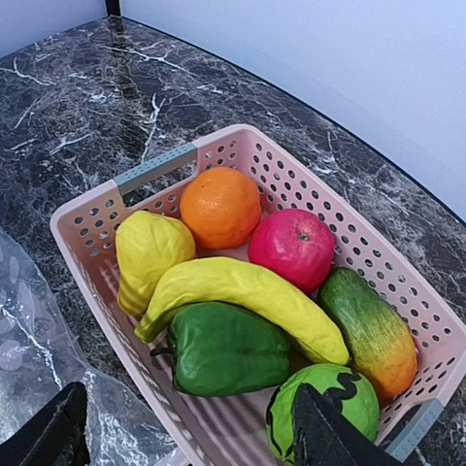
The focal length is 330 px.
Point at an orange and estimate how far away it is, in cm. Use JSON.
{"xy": [220, 203], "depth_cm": 27.5}
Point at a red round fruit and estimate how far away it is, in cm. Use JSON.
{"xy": [291, 243], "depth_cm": 25.0}
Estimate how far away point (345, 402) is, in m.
0.170
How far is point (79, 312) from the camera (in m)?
0.291
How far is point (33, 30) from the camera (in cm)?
68.9
